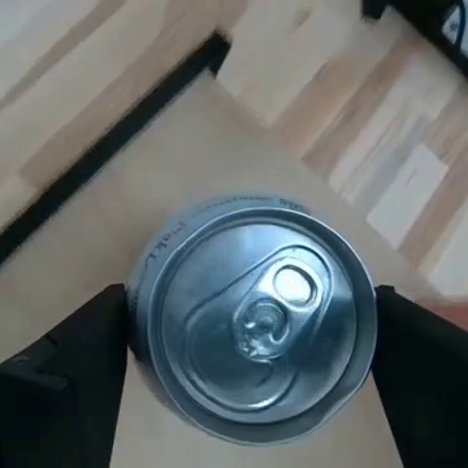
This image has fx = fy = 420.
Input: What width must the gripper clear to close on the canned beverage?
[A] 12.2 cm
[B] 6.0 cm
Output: [B]
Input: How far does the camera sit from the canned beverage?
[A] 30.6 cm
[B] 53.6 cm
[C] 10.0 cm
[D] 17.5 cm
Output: [C]
